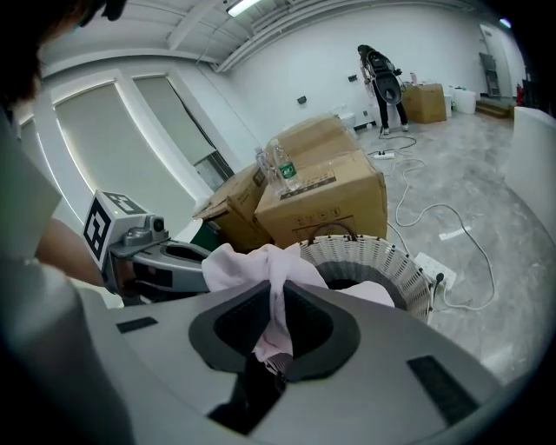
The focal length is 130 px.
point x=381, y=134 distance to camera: 159.7 cm
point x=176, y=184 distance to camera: 121.7 cm
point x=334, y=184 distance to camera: 44.9 cm
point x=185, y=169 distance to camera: 113.8 cm
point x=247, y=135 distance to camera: 217.0 cm
